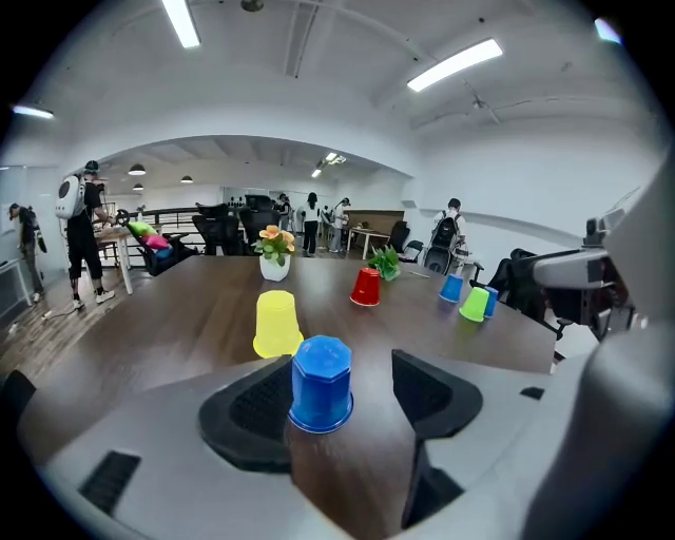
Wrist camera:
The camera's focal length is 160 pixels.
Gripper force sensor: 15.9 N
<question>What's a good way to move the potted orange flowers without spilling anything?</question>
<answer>Hold the pot, keep it upright</answer>
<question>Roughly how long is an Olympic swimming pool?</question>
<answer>50 metres</answer>
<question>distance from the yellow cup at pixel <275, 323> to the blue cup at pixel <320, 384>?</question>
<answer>Roughly 0.11 metres</answer>
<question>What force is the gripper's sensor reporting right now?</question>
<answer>The gripper's force sensor reads 15.9 N.</answer>
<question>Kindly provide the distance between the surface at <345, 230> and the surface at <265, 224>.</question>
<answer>Roughly 3.42 metres</answer>
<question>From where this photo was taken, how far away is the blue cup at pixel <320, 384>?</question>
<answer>Roughly 0.10 metres</answer>
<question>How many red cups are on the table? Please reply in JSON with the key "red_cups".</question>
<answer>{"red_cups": 1}</answer>
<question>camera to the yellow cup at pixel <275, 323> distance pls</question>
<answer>Roughly 0.19 metres</answer>
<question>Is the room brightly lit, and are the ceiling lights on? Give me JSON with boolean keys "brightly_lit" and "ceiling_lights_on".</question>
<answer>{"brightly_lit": true, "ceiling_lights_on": true}</answer>
